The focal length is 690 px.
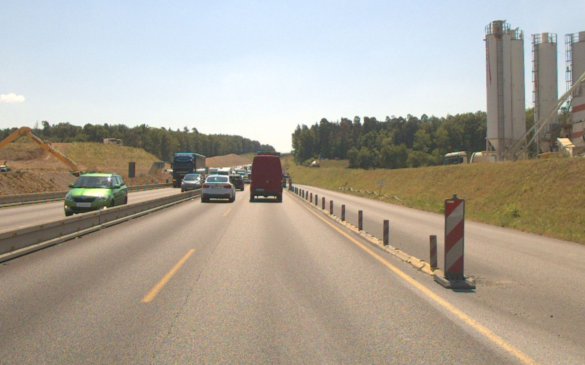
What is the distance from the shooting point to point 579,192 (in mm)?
28087

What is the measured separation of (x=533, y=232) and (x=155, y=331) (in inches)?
663

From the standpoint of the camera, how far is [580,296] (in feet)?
30.0

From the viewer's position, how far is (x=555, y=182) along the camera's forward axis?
31.6 meters

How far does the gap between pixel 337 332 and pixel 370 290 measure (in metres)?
2.55

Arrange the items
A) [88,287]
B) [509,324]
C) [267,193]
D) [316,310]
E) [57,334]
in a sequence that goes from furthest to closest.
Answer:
1. [267,193]
2. [88,287]
3. [316,310]
4. [509,324]
5. [57,334]

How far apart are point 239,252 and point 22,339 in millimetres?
7610

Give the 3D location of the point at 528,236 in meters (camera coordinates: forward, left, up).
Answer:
(18.68, -6.39, -1.39)

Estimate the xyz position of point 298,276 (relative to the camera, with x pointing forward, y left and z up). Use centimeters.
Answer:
(1073, -9, -139)

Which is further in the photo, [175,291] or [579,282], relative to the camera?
[579,282]

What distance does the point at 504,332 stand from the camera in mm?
7026

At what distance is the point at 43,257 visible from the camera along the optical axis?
12636 mm

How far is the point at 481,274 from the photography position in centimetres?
1112

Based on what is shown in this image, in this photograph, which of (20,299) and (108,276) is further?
(108,276)

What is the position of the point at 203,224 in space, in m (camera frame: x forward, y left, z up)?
(21.49, 2.81, -1.25)

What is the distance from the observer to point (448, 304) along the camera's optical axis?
841cm

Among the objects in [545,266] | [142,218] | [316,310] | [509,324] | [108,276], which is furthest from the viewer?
[142,218]

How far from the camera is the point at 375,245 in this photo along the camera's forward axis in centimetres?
1555

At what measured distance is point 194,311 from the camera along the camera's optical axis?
7741 millimetres

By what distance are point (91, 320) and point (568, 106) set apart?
263 ft

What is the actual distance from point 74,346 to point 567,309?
18.4 ft

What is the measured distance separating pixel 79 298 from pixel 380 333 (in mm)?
3868

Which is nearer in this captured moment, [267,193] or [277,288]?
[277,288]
